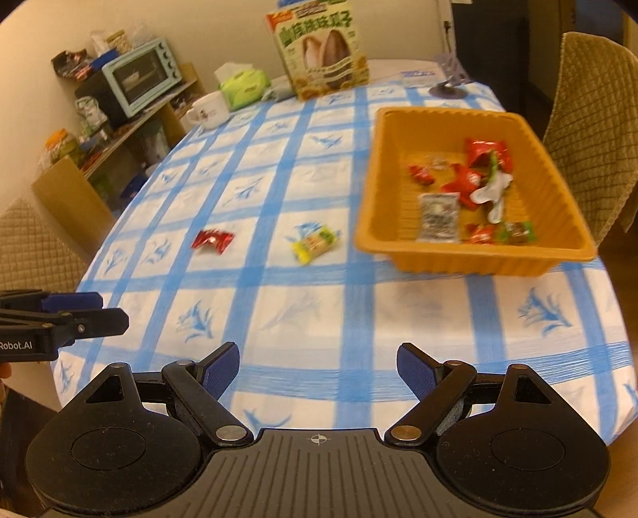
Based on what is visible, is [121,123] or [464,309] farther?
[121,123]

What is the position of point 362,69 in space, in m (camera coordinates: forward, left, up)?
(0.596, -0.109, 0.501)

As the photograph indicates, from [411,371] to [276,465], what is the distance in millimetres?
78

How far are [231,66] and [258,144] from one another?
1.256ft

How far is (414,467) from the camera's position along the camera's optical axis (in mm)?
46

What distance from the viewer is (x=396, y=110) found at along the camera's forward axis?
1.190 feet

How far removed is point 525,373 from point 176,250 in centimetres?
42.6

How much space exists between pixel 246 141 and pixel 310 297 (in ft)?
1.39

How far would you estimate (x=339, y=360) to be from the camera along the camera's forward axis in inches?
9.74

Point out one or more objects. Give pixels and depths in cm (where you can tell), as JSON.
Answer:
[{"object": "red snack packet", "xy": [212, 240], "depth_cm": 36.7}, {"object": "orange tray", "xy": [471, 262]}, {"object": "yellow candy", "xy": [316, 243], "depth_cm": 32.0}]

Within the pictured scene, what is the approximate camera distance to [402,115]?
1.199 feet

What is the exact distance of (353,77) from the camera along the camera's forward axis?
0.61 meters

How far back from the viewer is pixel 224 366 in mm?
108

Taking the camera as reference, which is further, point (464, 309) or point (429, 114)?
point (429, 114)

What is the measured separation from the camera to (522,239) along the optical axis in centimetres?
25.9

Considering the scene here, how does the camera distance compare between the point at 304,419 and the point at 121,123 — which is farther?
the point at 121,123

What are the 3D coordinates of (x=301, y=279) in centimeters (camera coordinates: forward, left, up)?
(30.9, 1.7, -0.4)

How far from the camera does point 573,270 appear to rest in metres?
0.23
